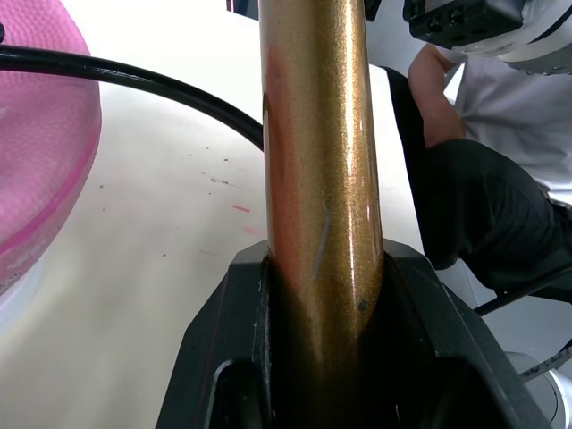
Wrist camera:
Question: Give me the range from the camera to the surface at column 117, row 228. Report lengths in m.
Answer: 0.186 metres.

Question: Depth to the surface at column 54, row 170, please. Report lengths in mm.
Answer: 110 millimetres.

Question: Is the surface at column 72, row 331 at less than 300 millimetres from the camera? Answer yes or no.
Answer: Yes.

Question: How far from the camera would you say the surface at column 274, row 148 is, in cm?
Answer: 7.5 centimetres.

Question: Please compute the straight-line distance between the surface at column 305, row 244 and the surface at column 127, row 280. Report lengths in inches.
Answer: 5.0 inches.

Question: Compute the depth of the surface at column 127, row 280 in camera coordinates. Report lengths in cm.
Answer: 16.4 centimetres.

